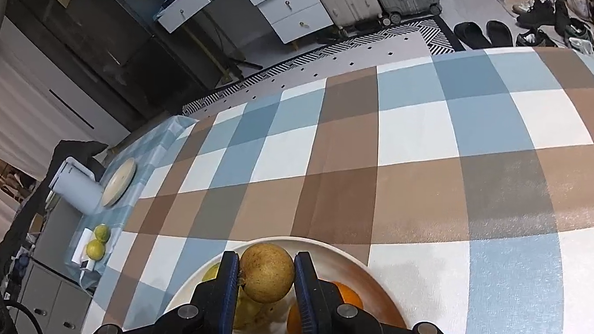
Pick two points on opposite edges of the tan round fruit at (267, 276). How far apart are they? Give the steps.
Actual span ≈ 2.8 cm
Edge pixels: (267, 243), (267, 303)
Apparent span = 303 - 243 = 60 px
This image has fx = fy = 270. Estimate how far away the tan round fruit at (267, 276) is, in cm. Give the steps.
Depth = focal length × actual span / apparent span = 270 × 2.8 / 60 = 12.6 cm
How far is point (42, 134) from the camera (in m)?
2.393
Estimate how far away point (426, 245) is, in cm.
14.1
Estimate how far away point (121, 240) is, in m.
0.392
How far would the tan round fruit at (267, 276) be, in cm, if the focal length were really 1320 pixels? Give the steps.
Depth = focal length × actual span / apparent span = 1320 × 2.8 / 60 = 61.6 cm
